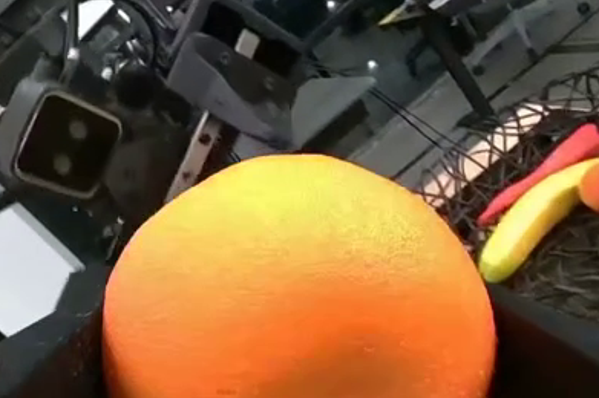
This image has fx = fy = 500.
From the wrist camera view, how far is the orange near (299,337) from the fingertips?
About 32mm straight-line.
